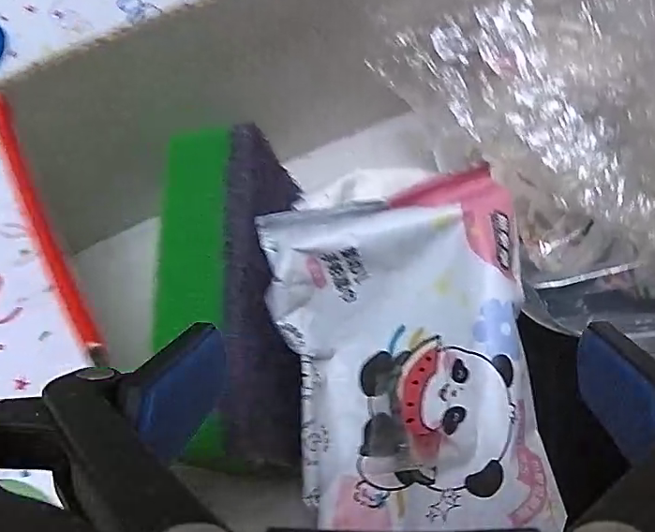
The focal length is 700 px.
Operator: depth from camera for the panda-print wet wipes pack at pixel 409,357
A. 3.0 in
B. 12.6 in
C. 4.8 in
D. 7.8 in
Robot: D. 7.8 in
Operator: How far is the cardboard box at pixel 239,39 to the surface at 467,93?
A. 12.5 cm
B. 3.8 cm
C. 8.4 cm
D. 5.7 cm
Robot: C. 8.4 cm
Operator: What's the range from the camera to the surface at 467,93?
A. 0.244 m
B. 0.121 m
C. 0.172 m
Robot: A. 0.244 m
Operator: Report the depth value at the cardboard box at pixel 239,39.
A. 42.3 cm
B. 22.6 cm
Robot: B. 22.6 cm
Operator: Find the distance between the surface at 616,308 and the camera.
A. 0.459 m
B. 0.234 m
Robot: B. 0.234 m
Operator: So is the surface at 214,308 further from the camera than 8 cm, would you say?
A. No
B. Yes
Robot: B. Yes
